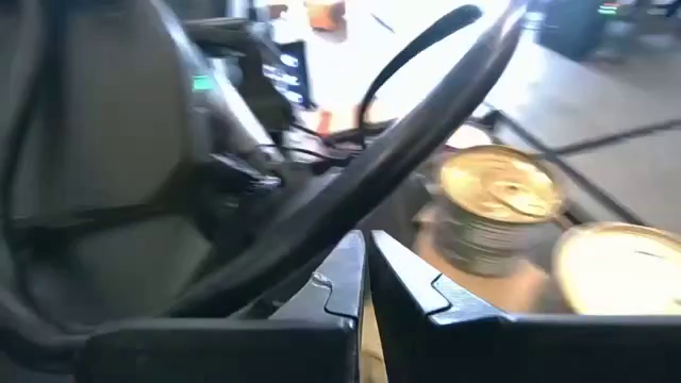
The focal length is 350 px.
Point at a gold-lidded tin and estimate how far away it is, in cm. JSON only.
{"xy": [500, 198], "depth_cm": 24.4}
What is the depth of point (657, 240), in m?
0.188
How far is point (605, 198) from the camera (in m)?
1.667
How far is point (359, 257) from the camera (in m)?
0.083
